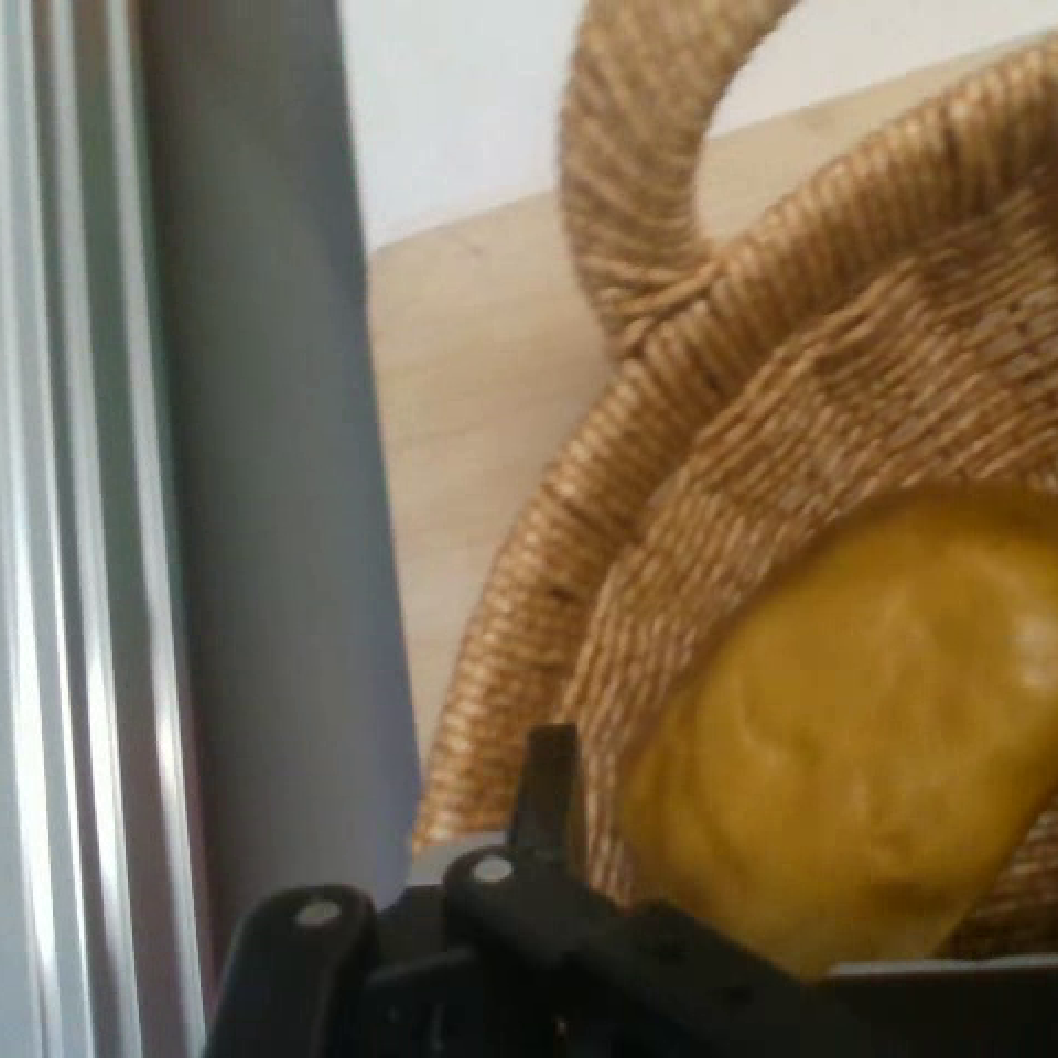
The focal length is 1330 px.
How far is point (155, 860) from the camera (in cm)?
42.5
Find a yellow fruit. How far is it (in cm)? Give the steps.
Pixel: (832, 792)
Edge pixels: (744, 612), (1025, 832)
Span in pixels = √((1025 - 744)² + (832 - 612)²) = 357 px
Physical span ≈ 5.0 cm
Depth = focal length × physical span / span in pixels = 1330 × 5.0 / 357 = 18.6 cm
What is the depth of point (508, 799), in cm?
20.3
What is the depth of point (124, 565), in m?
0.44
